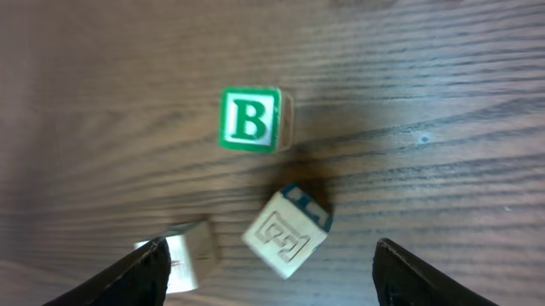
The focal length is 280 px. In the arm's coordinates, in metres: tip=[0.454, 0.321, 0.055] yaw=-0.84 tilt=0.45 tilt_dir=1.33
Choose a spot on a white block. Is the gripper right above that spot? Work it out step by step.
White block: at (284, 235)
Where the gripper would land: (288, 223)
Gap right in the picture ≈ -0.002 m
Gap up in the picture ≈ -0.005 m
Picture right, in the arm's axes = (cos(yaw), sin(yaw)) = (cos(-0.84), sin(-0.84)) = (0.667, -0.745)
Picture up, in the arm's axes = (-sin(yaw), cos(yaw)) = (0.745, 0.667)
Move = gap right · picture right + gap up · picture up = -0.002 · (0.667, -0.745) + (-0.005) · (0.745, 0.667) = (-0.005, -0.002) m
Target = tip + move = (0.454, 0.321) + (-0.005, -0.002) = (0.449, 0.319) m
Length of the move = √((-0.005)² + (-0.002)²) = 0.005 m
Lined up (within 0.02 m)? 0.005 < 0.02, so yes
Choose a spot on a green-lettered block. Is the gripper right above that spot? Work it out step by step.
Green-lettered block: at (256, 119)
Where the gripper would land: (288, 223)
Gap right in the picture ≈ -0.016 m
Gap up in the picture ≈ 0.048 m
Picture right, in the arm's axes = (cos(yaw), sin(yaw)) = (cos(-0.84), sin(-0.84)) = (0.667, -0.745)
Picture up, in the arm's axes = (-sin(yaw), cos(yaw)) = (0.745, 0.667)
Move = gap right · picture right + gap up · picture up = -0.016 · (0.667, -0.745) + 0.048 · (0.745, 0.667) = (0.025, 0.044) m
Target = tip + move = (0.454, 0.321) + (0.025, 0.044) = (0.479, 0.365) m
Length of the move = √(0.025² + 0.044²) = 0.051 m
Lined up (within 0.02 m)? 0.051 ≥ 0.02, so no
